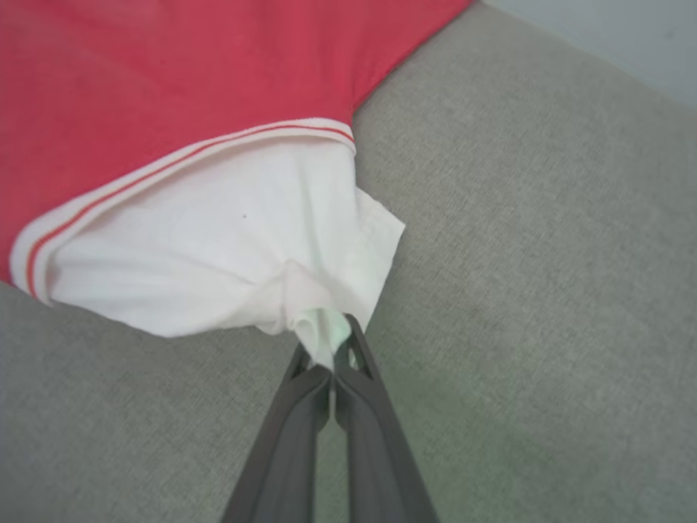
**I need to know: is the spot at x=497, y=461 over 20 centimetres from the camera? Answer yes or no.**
no

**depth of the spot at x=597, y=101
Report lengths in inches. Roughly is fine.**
9 inches

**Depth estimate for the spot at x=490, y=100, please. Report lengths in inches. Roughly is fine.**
9 inches

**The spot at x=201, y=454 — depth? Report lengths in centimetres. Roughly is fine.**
15 centimetres

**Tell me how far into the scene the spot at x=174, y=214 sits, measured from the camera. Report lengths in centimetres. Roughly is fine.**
16 centimetres

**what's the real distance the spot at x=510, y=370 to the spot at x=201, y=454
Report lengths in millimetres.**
142 millimetres

